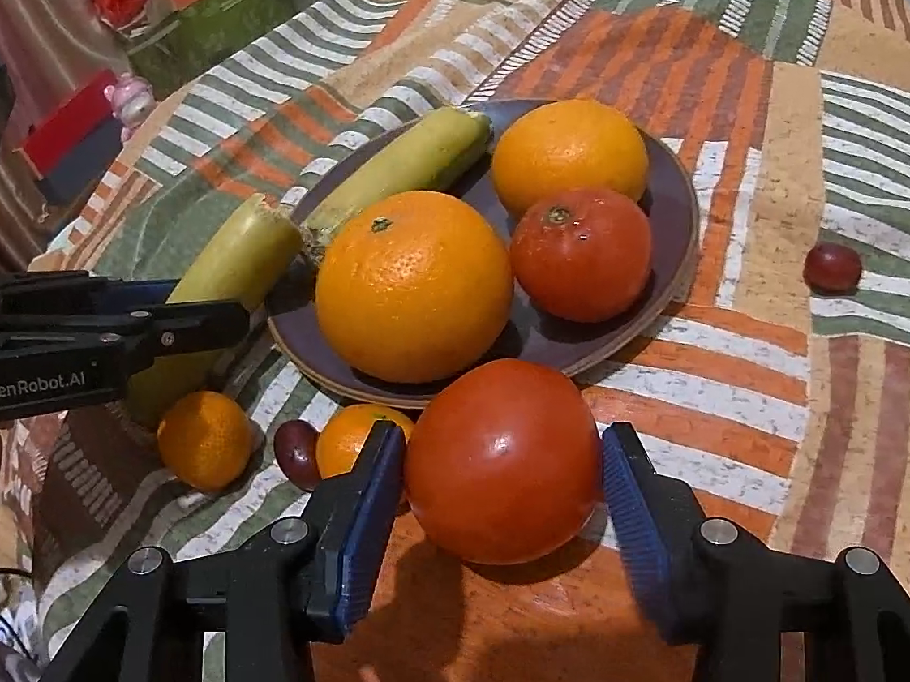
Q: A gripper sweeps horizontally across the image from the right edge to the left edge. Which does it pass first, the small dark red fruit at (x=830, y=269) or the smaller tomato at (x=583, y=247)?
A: the small dark red fruit
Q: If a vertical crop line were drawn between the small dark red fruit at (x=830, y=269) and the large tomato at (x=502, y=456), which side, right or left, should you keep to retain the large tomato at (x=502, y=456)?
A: left
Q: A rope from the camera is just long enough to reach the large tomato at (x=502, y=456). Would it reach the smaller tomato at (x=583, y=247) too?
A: no
